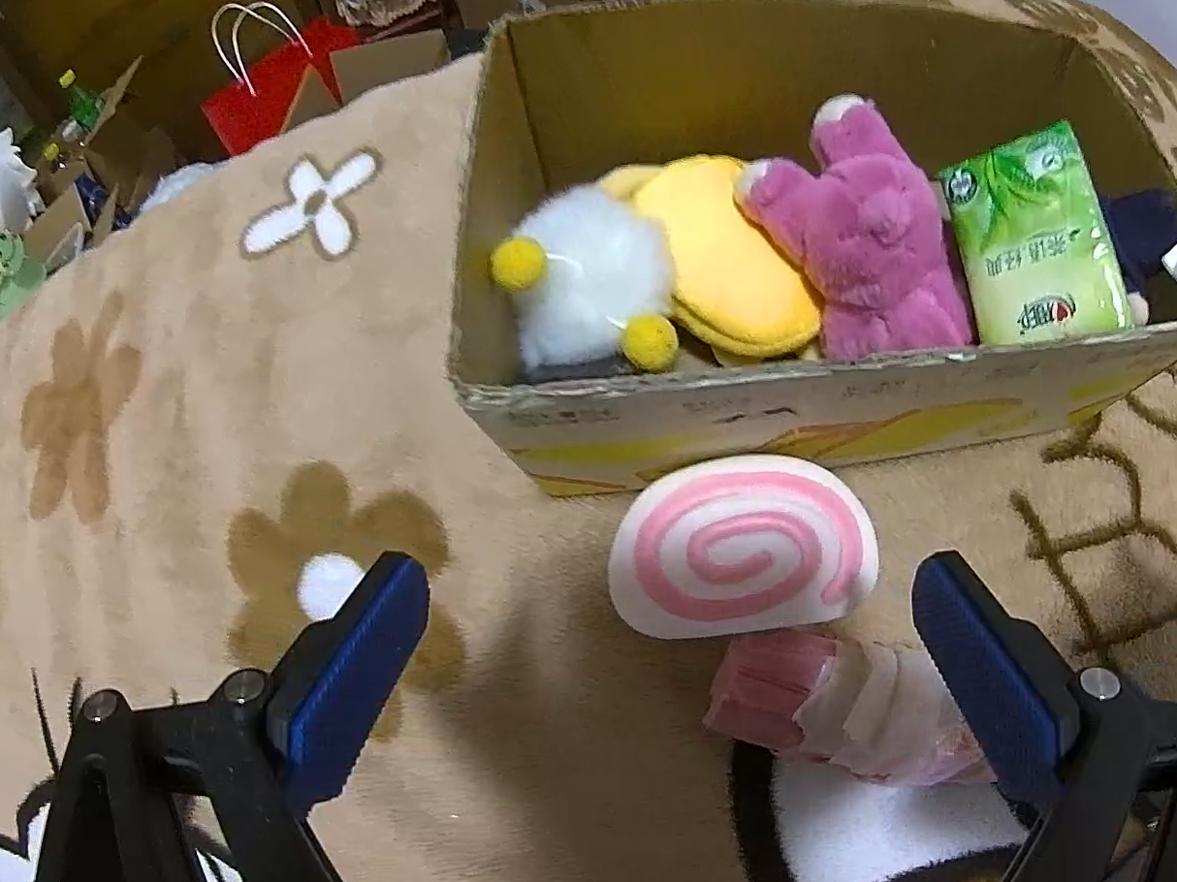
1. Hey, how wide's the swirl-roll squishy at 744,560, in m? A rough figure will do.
The swirl-roll squishy at 744,560: about 0.05 metres.
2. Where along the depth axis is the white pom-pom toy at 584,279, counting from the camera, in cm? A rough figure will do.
It's roughly 17 centimetres from the lens.
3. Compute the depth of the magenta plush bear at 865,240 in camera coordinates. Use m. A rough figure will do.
I'd say 0.18 metres.
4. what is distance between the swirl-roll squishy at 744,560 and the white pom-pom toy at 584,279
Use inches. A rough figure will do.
It comes to 4 inches.
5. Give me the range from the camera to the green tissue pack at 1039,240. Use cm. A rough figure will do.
Close to 15 centimetres.
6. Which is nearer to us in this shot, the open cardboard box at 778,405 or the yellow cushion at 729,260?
Looks like the open cardboard box.
